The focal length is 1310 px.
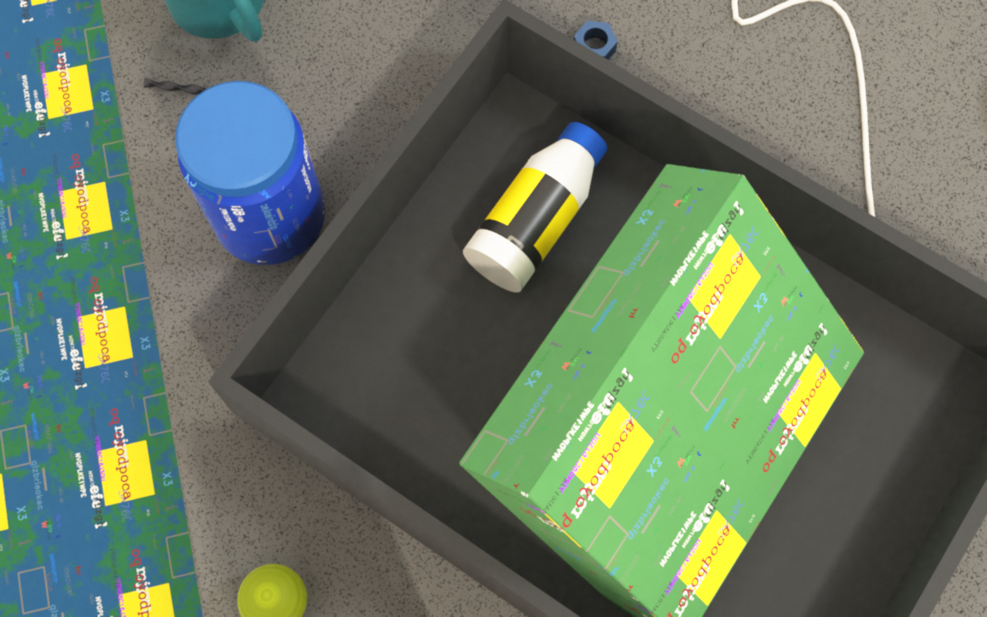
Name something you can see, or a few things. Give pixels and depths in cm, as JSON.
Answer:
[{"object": "bottle", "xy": [536, 209], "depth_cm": 80.8}, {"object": "jar", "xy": [250, 172], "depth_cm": 73.5}]

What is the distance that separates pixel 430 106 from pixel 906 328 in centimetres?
32.9

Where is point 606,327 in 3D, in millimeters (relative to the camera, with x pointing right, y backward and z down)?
(58, -677, 10)

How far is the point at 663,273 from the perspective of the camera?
677 millimetres

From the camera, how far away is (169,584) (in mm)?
1693

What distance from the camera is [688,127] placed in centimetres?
79.9

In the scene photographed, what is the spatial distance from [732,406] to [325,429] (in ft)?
0.83

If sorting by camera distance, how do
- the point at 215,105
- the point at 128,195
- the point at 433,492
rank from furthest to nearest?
1. the point at 128,195
2. the point at 433,492
3. the point at 215,105

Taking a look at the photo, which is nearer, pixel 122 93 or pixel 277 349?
pixel 277 349

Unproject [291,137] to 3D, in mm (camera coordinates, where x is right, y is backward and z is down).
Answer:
(-114, -742, -97)

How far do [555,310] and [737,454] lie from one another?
0.534 ft

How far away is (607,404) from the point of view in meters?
0.66

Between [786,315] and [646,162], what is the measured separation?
7.01 inches

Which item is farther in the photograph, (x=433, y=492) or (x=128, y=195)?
(x=128, y=195)

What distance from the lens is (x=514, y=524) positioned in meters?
0.79

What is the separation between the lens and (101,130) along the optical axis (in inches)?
74.76

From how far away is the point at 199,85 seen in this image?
0.89 metres

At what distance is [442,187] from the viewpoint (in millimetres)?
861
